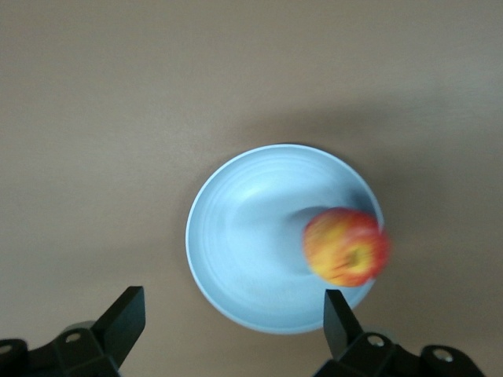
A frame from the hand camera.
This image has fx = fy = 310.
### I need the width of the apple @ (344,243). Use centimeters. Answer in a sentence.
The real width of the apple @ (344,243) is roughly 6.9 cm.

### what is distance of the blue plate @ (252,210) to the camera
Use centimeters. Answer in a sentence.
The range from the camera to the blue plate @ (252,210) is 32.3 cm.

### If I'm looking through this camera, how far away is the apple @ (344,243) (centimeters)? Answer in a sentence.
The distance between the lens and the apple @ (344,243) is 26.2 cm.

